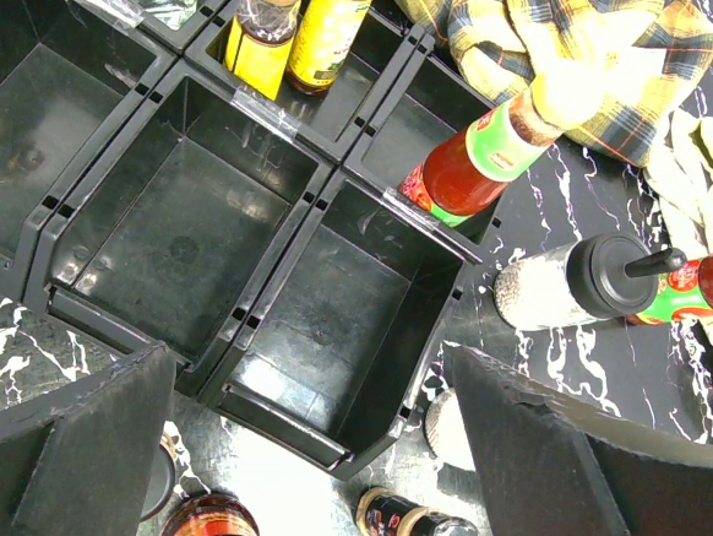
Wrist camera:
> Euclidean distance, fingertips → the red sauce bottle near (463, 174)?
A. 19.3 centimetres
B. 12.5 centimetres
A
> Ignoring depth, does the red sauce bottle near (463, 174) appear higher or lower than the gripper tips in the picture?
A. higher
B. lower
A
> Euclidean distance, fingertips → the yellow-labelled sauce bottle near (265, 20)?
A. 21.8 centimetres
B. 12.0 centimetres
A
